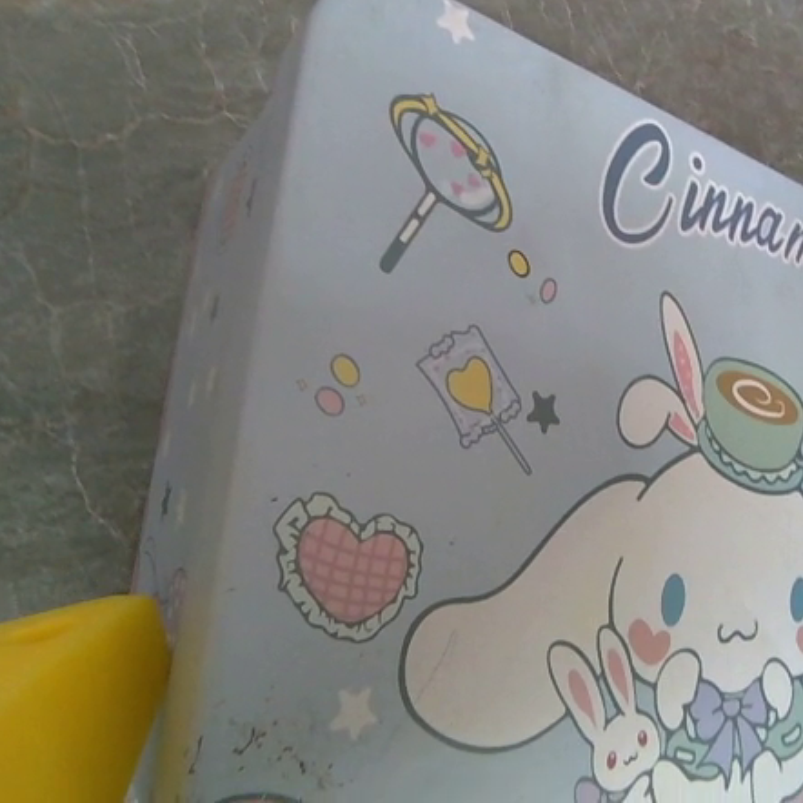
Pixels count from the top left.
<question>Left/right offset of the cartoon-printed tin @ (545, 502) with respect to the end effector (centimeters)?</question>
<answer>right: 0.4 centimeters</answer>
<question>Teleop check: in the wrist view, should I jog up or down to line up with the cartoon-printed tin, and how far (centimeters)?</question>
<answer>up: 1.0 centimeters</answer>
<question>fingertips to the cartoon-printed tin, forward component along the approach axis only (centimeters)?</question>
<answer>around 1.5 centimeters</answer>
